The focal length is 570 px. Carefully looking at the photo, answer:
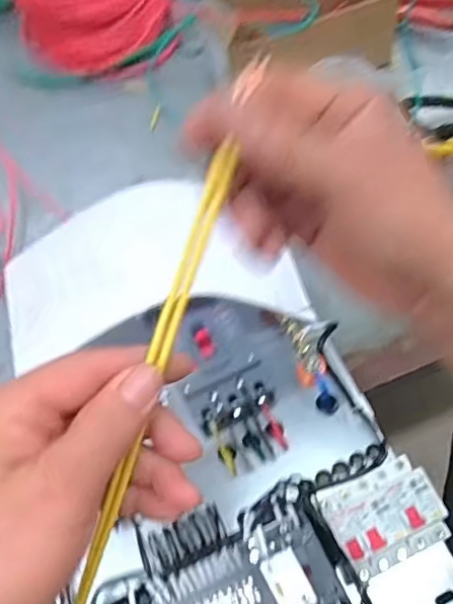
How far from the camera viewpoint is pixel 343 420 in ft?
1.69

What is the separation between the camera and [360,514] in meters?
0.41

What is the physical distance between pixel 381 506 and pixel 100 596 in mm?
255

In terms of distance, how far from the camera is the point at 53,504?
209mm

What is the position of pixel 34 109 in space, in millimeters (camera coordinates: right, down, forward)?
(-238, -234, 823)

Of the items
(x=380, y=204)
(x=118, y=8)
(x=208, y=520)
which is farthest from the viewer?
(x=118, y=8)

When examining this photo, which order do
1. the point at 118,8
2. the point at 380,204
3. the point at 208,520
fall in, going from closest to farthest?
the point at 380,204 < the point at 208,520 < the point at 118,8

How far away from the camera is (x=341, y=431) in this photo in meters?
0.51

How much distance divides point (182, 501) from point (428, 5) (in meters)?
0.78

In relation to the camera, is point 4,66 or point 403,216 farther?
point 4,66

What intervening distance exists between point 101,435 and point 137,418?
0.77 inches

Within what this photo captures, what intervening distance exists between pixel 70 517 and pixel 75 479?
1.4cm

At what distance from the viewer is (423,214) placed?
24.1cm

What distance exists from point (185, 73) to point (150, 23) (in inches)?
2.68

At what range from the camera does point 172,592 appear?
440 mm

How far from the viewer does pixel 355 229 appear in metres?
0.25

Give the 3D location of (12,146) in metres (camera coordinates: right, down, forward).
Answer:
(-0.258, -0.181, 0.792)

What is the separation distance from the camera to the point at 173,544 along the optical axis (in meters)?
0.46

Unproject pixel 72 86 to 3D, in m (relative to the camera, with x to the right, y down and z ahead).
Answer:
(-0.194, -0.270, 0.842)

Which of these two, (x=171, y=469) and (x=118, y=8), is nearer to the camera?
(x=171, y=469)

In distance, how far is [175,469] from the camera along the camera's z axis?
264 millimetres

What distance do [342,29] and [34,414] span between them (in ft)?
2.05
